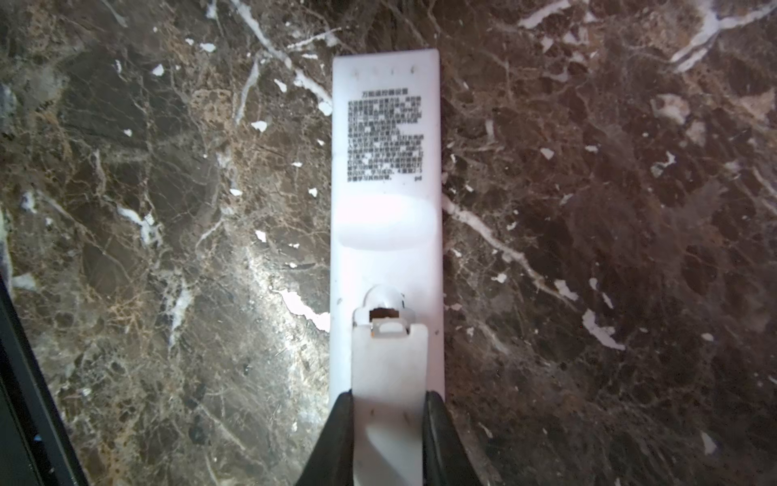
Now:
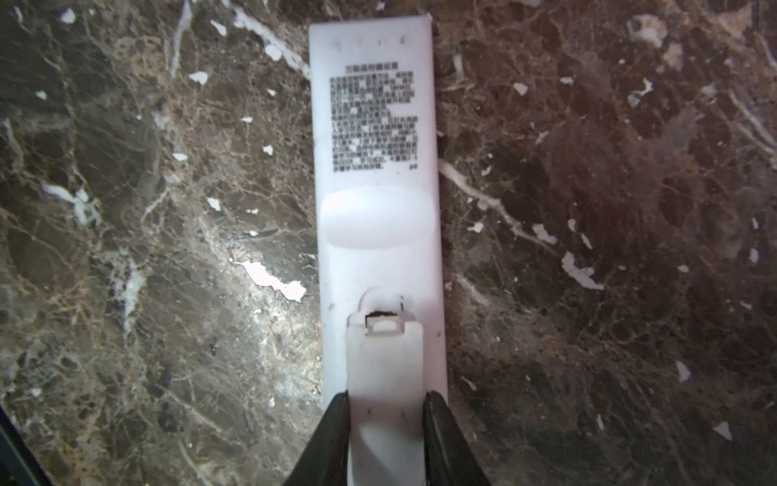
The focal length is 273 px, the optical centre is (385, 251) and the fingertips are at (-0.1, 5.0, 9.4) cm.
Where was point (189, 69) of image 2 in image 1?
[251, 118]
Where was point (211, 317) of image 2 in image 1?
[247, 339]
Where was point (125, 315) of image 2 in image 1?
[172, 329]
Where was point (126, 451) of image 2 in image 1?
[157, 458]
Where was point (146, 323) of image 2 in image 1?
[189, 338]
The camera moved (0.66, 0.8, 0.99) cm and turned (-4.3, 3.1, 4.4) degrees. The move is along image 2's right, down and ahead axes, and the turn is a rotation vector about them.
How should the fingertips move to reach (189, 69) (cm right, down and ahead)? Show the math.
Match in image 1: (251, 118)
Lens distortion: small
With the camera's turn undone = (251, 118) rotated by (4.3, -3.1, -4.4) degrees = (215, 99)
Parallax in y = 99 - 69 = 30 px
Pixels from centre = 99 - 251 = -152 px
Depth = (focal length * move down - pixels from centre * move ahead) / parallax = (273 * 0.8 - (-152) * 0.99) / 30 = (218.4 - (-150.48)) / 30 = 368.88 / 30 = 12.3 cm
Right of the camera ~ -8.9 cm
Down from the camera ~ -7.7 cm
Offset = (right, down, depth) - fingertips = (-8.9, -7.7, 12.3) - (-0.1, 5.0, 9.4) = (-8.8, -12.7, 2.9) cm
Between the fingers? no
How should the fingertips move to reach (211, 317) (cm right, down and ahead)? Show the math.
Match in image 1: (247, 339)
Lens distortion: small
With the camera's turn undone = (247, 339) rotated by (4.3, -3.1, -4.4) degrees = (238, 330)
Parallax in x = 238 - 211 = 27 px
Pixels from centre = 238 - 385 = -147 px
Depth = (focal length * move right - pixels from centre * move ahead) / parallax = (273 * 0.66 - (-147) * 0.99) / 27 = (180.18 - (-145.53)) / 27 = 325.71 / 27 = 12.1 cm
Right of the camera ~ -7.7 cm
Down from the camera ~ 2.7 cm
Offset = (right, down, depth) - fingertips = (-7.7, 2.7, 12.1) - (-0.1, 5.0, 9.4) = (-7.6, -2.3, 2.7) cm
Between the fingers? no
